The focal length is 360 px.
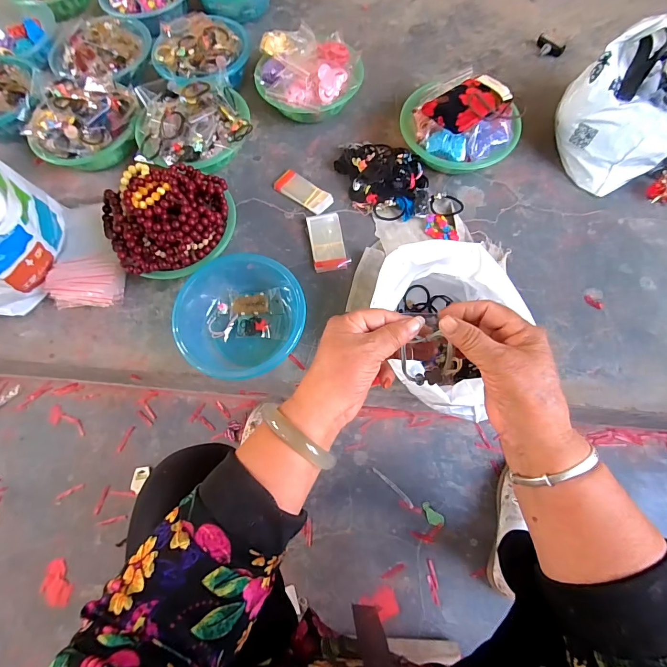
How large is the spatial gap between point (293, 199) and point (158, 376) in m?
0.454

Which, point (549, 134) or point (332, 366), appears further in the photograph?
point (549, 134)

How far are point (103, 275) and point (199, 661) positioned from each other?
0.657m

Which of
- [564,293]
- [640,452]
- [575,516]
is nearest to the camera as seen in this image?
[575,516]

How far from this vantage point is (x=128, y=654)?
0.729 ft

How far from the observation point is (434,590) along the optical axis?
70.1 cm

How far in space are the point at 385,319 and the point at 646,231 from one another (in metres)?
0.758

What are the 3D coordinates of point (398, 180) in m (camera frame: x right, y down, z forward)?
(0.131, -0.307, 0.732)

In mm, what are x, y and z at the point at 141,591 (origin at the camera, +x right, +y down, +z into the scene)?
(-131, 176, 249)

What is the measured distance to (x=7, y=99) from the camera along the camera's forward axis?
82.2 centimetres

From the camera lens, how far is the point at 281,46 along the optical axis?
0.814 metres

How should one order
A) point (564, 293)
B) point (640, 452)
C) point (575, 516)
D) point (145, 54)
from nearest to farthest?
point (575, 516) → point (564, 293) → point (640, 452) → point (145, 54)

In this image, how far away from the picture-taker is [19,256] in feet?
2.068

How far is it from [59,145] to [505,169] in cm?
94.8

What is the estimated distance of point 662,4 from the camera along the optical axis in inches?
39.55

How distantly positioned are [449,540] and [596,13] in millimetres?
1366

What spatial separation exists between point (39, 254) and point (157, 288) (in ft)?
0.669

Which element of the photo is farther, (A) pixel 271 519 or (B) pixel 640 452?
(B) pixel 640 452

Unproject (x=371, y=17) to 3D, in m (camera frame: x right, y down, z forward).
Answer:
(0.102, -0.859, 0.989)

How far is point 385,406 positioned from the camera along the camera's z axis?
2.618 ft

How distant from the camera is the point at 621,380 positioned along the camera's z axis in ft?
2.079

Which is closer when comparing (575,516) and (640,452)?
(575,516)

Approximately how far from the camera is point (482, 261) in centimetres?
55.7
